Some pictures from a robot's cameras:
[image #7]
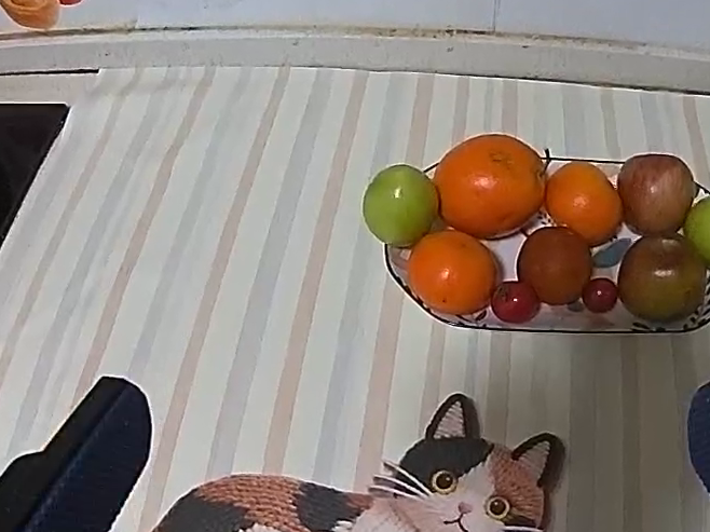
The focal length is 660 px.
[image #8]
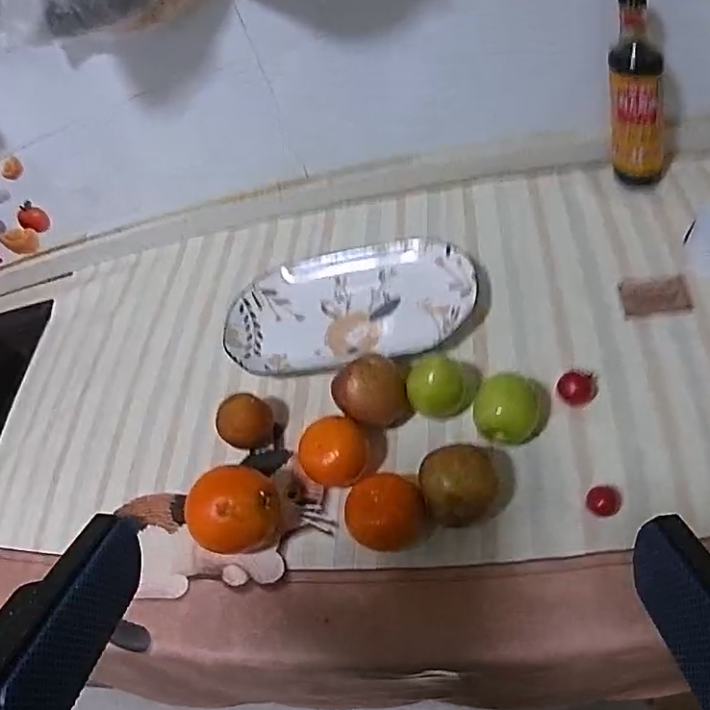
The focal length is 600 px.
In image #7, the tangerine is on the right.
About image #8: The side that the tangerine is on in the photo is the left.
